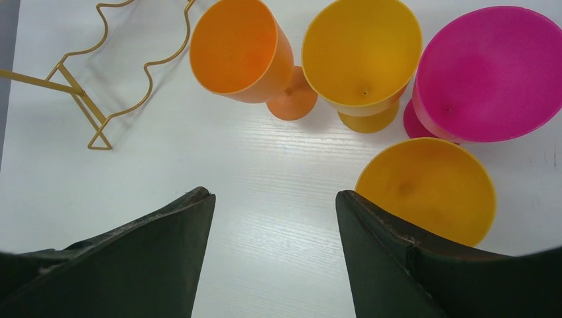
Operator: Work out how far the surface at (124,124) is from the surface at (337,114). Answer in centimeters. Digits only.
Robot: 35.9
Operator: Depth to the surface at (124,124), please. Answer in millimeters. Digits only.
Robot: 487
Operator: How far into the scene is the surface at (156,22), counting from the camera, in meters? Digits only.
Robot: 0.473
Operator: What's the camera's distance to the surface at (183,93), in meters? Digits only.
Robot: 0.450
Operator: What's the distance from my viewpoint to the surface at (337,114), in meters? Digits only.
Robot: 0.370
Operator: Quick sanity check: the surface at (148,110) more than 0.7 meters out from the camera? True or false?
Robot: false
